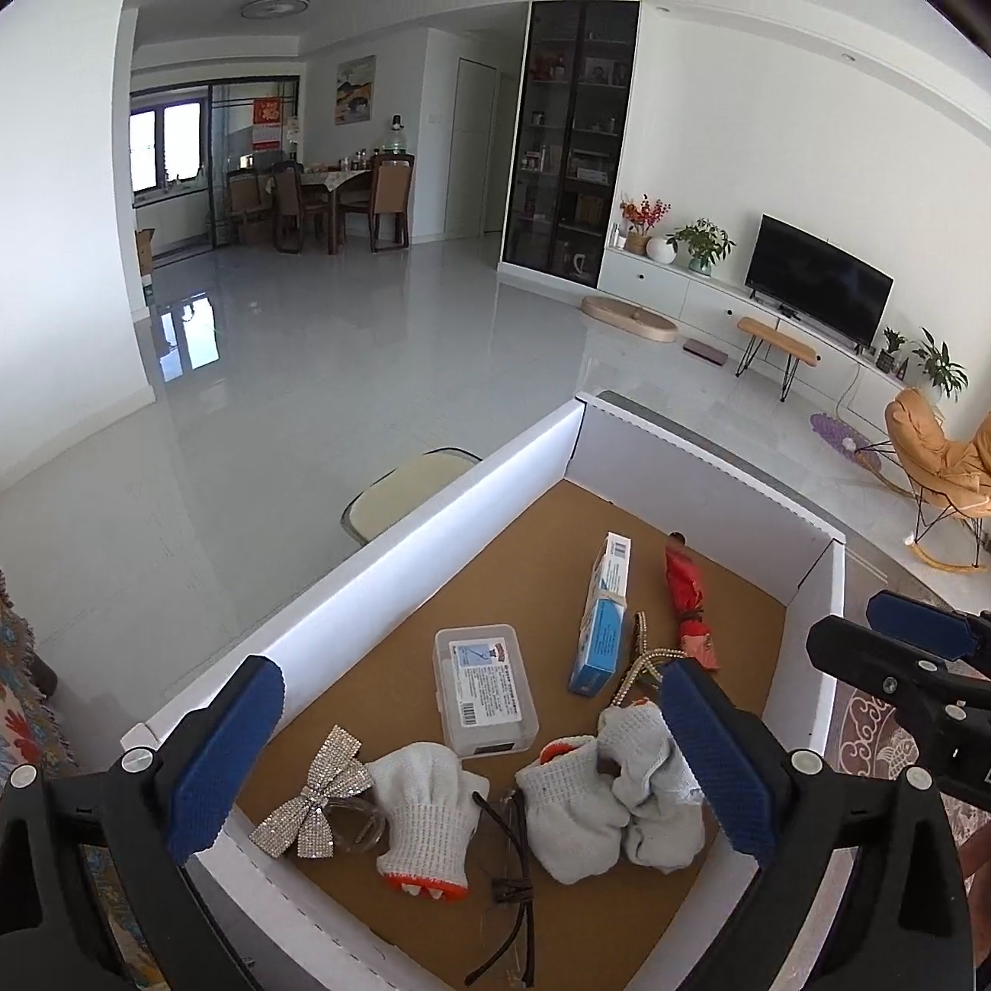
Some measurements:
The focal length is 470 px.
Query: How wide is the white container @ (485, 703) where the fingers would close on it?
Result: Just about 6.1 cm.
Query: Is the sparkling rhinestone bow or is the white container @ (485, 703) the farther one from the camera?
Result: The farther one is the white container.
